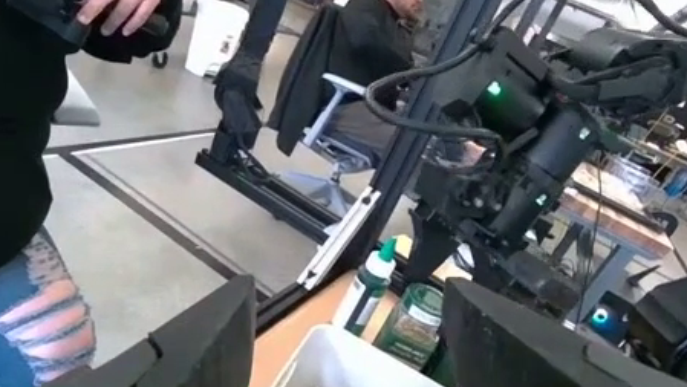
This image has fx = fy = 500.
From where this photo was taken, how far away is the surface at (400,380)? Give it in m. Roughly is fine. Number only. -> 0.4
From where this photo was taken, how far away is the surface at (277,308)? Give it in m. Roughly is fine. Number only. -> 0.5
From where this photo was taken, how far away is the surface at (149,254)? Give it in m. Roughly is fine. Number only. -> 1.8
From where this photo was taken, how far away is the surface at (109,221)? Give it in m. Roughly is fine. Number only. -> 1.9
